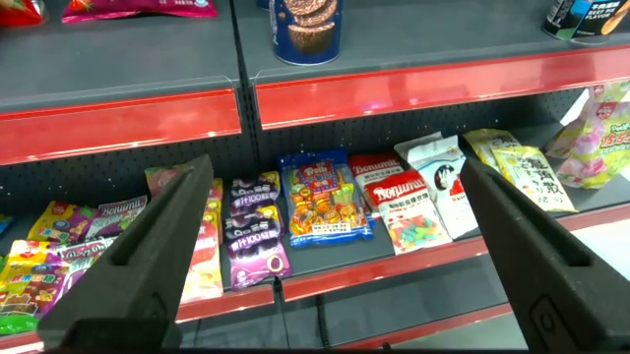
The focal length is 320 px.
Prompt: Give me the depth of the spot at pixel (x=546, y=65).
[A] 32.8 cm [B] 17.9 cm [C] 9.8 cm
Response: [A]

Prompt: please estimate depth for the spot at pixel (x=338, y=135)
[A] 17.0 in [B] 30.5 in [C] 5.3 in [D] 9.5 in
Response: [B]

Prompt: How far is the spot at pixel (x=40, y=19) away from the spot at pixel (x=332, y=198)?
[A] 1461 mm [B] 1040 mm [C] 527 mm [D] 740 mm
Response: [C]

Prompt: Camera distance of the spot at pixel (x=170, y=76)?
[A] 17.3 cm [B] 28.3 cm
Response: [B]

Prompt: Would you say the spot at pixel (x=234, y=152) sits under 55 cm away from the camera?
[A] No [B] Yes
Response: [A]

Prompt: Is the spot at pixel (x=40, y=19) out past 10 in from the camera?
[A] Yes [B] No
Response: [A]

